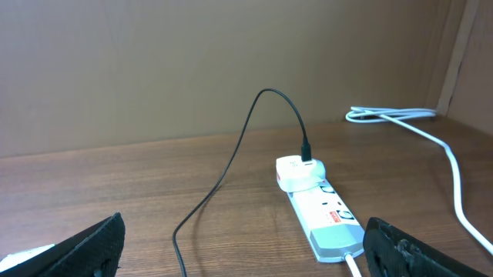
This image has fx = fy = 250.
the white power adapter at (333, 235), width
The true width of the white power adapter at (333, 235) is 6.6 cm.
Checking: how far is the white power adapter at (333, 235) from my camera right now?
From the look of it, the white power adapter at (333, 235) is 28.8 cm from the camera.
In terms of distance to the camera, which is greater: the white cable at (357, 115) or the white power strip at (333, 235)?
Of the white cable at (357, 115) and the white power strip at (333, 235), the more remote from the camera is the white cable.
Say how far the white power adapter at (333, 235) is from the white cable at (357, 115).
Measured point to point, the white power adapter at (333, 235) and the white cable at (357, 115) are 41.4 cm apart.
